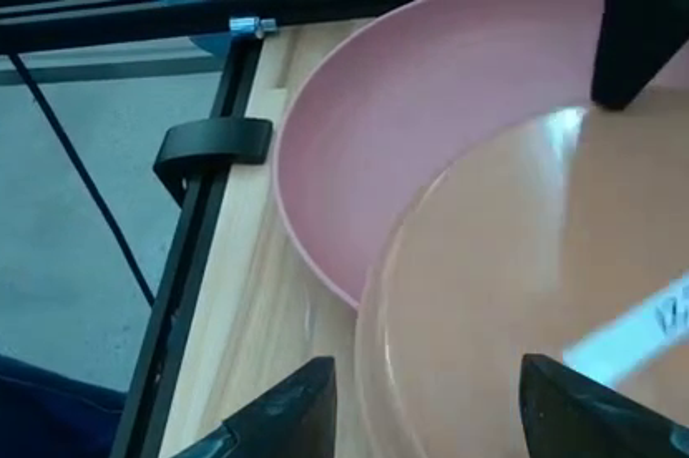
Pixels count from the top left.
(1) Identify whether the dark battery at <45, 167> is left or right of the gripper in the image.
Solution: No dark battery in this image
(2) Can you see a translucent tan plate?
Solution: Yes
